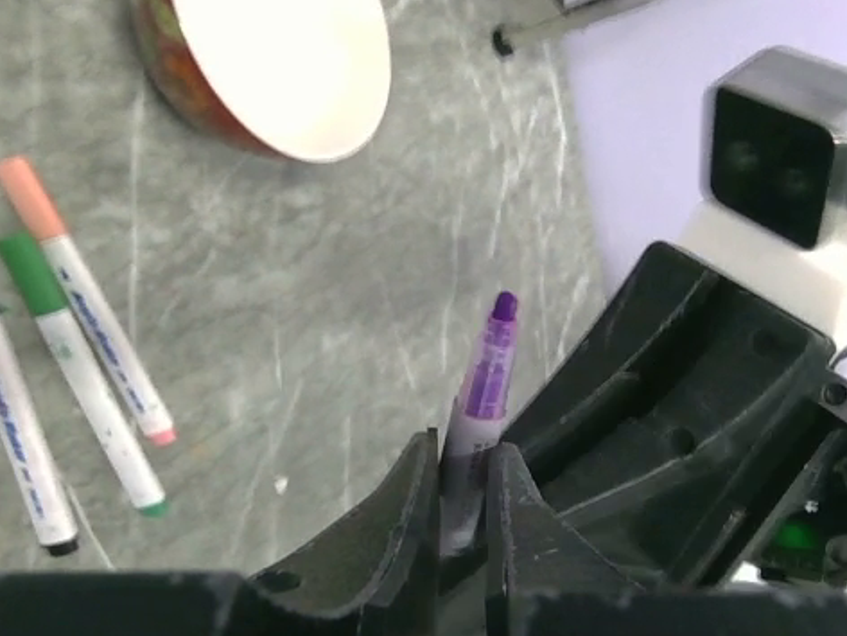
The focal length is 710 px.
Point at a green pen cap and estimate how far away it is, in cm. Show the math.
Position in the image: (22, 254)
Edges: (13, 235), (51, 312)
Size in pixels = √((51 − 13)² + (312 − 235)²) = 86 px
True size ≈ 3.0 cm
Distance from the camera = focal length × true size ÷ size in pixels = 710 × 3.0 ÷ 86 = 24.8 cm
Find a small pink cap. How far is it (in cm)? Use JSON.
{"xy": [18, 176], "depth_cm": 25.0}
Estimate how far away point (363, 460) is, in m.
0.409
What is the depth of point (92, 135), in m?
0.280
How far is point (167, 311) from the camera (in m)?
0.307
